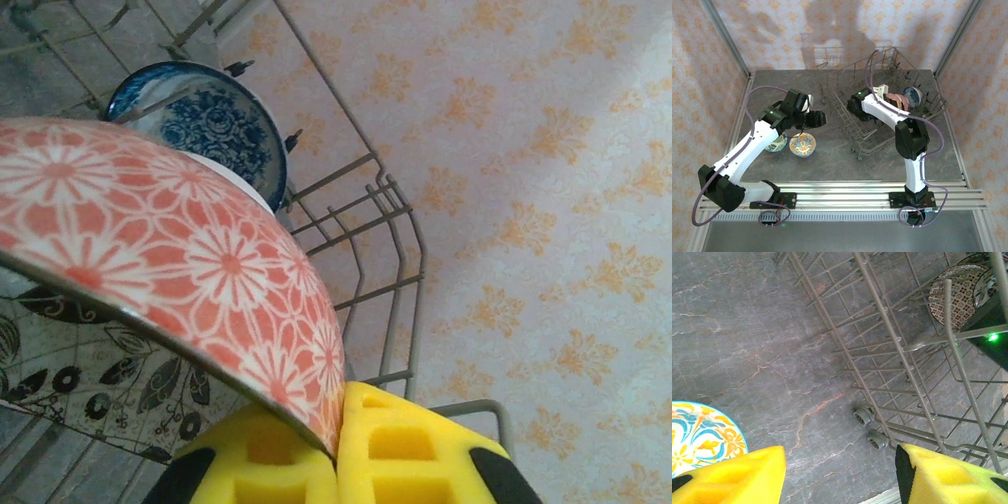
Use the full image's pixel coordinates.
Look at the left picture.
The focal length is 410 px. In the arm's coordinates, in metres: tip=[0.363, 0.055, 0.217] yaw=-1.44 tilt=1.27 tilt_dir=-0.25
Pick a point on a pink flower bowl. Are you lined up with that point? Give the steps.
Pink flower bowl: pixel (158, 220)
Spot straight below the gripper: (173, 441)
Offset right in the picture ≈ -0.057 m
Offset up in the picture ≈ 0.010 m
Picture right, in the arm's axes = (cos(yaw), sin(yaw)) = (cos(-1.44), sin(-1.44)) = (0.130, -0.991)
Picture up, in the arm's axes = (-sin(yaw), cos(yaw)) = (0.991, 0.130)
Move = offset right × picture right + offset up × picture up = -0.057 × (0.130, -0.991) + 0.010 × (0.991, 0.130) = (0.002, 0.058) m
Target = tip + move = (0.363, 0.055) + (0.002, 0.058) = (0.365, 0.113) m
Length of the move = √(0.002² + 0.058²) = 0.058 m
Lined up (within 0.02 m)? 0.058 ≥ 0.02, so no
